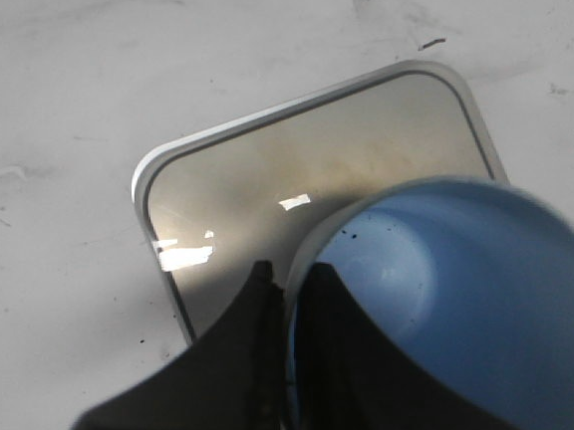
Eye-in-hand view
**Find the distance between pixel column 125, row 329 and the scale at column 276, row 169. In m, please. Roughly is fine.**
about 0.10 m

**Which one is closer to the lens, pixel column 370, row 342 or pixel column 430, row 37, in this image?**
pixel column 370, row 342

**Depth ordering question: pixel column 470, row 189 in front of the scale at column 276, row 169 relative to the camera?**
yes

**Using depth, how far is the cup at column 476, row 299 from pixel column 350, row 186 (m)? Roughly is fine.**
about 0.06 m

**What is the distance between the camera and the cup at column 476, row 299 (m)? Roughly is fine.**
about 0.17 m

**Figure out whether pixel column 350, row 186 or pixel column 310, row 356 is nearer the camera.**
pixel column 310, row 356

